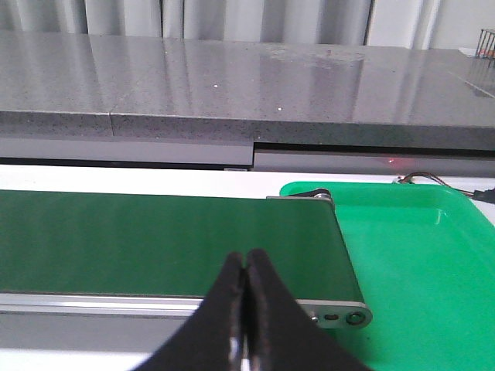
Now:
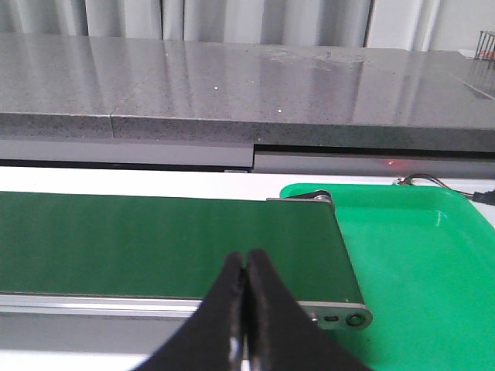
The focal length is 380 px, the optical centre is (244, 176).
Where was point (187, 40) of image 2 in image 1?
[187, 38]
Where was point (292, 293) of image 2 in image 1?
[292, 292]
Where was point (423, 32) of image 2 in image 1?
[423, 30]
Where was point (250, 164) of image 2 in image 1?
[249, 162]
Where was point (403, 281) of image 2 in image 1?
[403, 280]
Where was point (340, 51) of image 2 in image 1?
[340, 49]
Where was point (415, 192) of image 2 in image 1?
[416, 191]
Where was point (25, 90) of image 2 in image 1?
[24, 88]
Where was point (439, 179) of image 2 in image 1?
[439, 178]
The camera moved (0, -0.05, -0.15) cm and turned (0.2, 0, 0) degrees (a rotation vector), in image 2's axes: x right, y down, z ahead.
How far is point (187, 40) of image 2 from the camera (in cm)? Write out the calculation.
In image 1: (187, 38)
Lens distortion: small
With the camera's turn undone = (187, 38) rotated by (-0.2, 0, 0) degrees = (187, 39)
Disparity in y = 39 - 40 = -1 px, too small to triangulate
Estimated depth ~ 109.4 cm
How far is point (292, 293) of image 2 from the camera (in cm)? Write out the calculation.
In image 1: (292, 292)
Lens distortion: small
With the camera's turn undone = (292, 292) rotated by (-0.2, 0, 0) degrees = (292, 293)
Disparity in x = 292 - 292 = 0 px, too small to triangulate
Estimated depth ~ 32.3 cm
